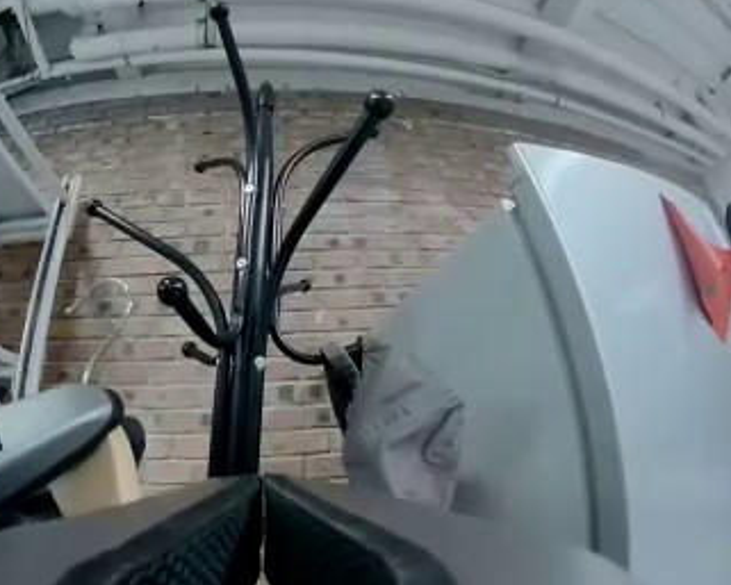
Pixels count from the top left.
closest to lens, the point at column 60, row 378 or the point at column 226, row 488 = The point at column 226, row 488.
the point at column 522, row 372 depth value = 37.1 centimetres.
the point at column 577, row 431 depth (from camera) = 30.0 centimetres.
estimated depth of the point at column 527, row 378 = 36.4 centimetres.
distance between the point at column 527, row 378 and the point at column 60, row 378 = 93.3 centimetres.
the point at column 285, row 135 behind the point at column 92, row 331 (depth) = 43.6 centimetres.
